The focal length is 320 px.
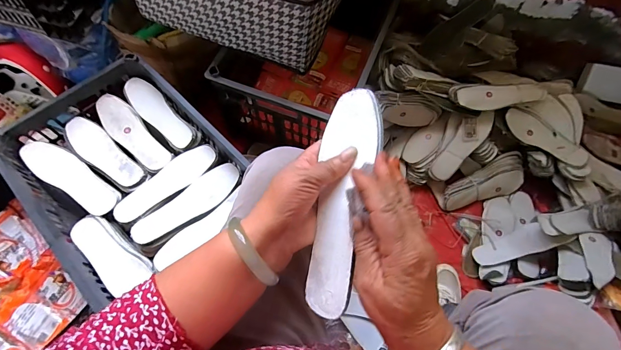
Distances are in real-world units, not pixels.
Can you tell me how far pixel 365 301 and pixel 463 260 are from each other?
0.690 meters

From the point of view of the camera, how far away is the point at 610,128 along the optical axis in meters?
1.015

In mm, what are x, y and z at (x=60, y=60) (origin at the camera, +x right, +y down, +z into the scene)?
(-637, -292, 821)

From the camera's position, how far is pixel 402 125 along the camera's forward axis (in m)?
0.899

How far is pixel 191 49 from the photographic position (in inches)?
31.03

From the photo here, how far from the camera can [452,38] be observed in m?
0.949

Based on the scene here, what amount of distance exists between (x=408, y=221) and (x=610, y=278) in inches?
27.43

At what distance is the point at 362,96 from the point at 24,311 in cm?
87.0

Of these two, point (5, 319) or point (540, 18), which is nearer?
point (5, 319)

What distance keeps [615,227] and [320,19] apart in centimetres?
80.3

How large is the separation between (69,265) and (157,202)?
0.568ft

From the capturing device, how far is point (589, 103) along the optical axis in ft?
3.388

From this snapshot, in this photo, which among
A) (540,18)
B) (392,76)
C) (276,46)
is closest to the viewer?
(276,46)

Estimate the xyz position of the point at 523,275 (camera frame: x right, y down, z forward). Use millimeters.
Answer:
(518, 246, 784)

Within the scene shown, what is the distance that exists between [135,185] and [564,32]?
1284 mm

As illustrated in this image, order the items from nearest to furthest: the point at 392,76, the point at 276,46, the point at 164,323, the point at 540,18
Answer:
the point at 164,323 < the point at 276,46 < the point at 392,76 < the point at 540,18

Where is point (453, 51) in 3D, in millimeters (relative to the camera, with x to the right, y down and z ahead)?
(427, -368, 961)

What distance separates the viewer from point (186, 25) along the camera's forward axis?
28.36 inches

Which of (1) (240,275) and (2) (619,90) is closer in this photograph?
(1) (240,275)

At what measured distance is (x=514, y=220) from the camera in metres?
0.846

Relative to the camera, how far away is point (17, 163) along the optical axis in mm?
656

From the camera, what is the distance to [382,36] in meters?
0.778

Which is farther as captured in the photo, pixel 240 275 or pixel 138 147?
pixel 138 147
